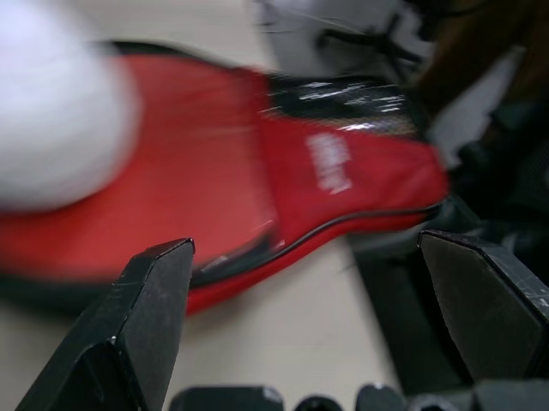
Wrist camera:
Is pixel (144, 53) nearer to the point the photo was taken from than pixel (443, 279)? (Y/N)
N.
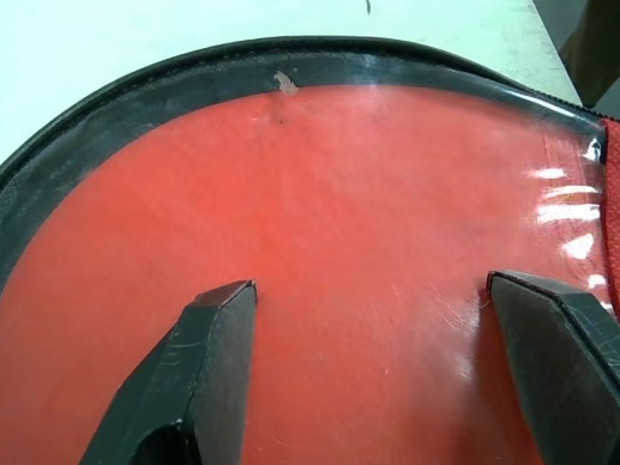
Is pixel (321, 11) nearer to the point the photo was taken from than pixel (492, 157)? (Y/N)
N.
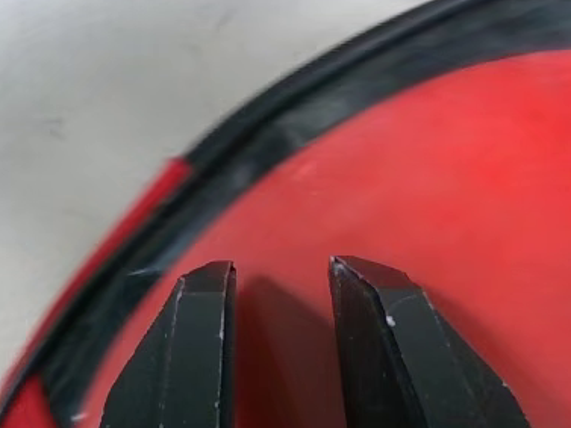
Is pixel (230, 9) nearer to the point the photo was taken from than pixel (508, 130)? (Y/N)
N.
